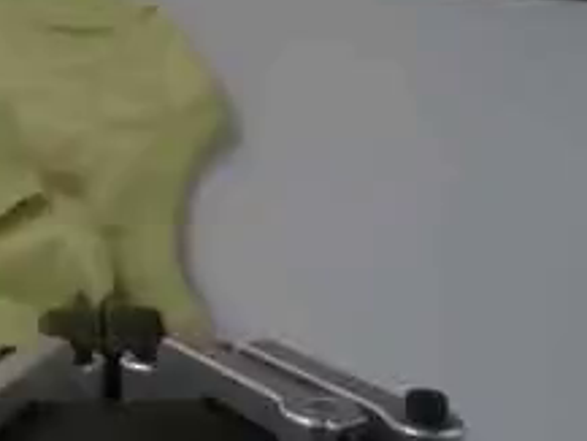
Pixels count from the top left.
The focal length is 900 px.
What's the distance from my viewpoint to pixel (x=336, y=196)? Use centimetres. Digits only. 34.2
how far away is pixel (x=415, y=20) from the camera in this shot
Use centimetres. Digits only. 50.5
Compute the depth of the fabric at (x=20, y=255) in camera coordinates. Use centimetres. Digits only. 27.4
